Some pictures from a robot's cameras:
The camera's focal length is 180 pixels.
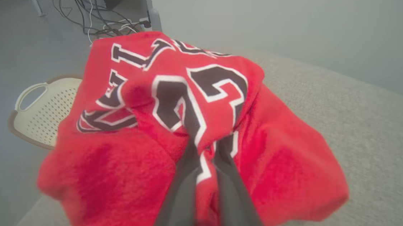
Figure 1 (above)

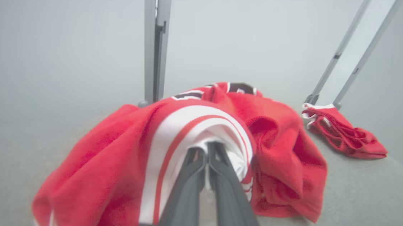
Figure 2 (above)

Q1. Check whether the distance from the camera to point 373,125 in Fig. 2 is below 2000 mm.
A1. yes

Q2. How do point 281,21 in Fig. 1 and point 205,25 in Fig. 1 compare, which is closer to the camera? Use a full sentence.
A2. In the comparison between point 281,21 in Fig. 1 and point 205,25 in Fig. 1, the closer to the camera is point 281,21 in Fig. 1.

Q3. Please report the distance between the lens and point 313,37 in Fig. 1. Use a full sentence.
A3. From the lens, point 313,37 in Fig. 1 is about 451 mm away.

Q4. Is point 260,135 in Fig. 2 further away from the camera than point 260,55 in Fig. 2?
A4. no

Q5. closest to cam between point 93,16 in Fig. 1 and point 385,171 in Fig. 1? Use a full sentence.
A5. Looking at point 93,16 in Fig. 1 and point 385,171 in Fig. 1, the camera sits closer to point 385,171 in Fig. 1.

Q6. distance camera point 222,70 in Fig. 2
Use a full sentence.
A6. The camera is separated from point 222,70 in Fig. 2 by 719 mm.

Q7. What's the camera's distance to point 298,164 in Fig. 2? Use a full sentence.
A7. Point 298,164 in Fig. 2 lies at roughly 142 mm from the camera.

